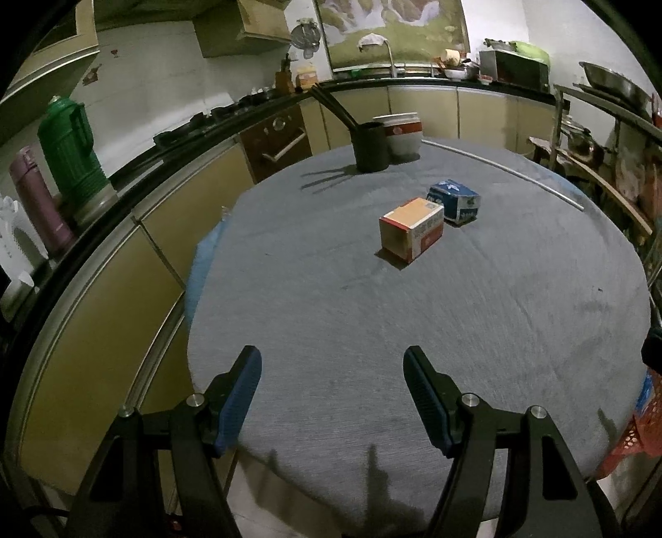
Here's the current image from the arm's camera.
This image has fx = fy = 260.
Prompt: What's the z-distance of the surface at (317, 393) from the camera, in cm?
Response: 22

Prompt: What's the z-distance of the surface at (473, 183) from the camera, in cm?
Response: 42

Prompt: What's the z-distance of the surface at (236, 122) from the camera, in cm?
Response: 61

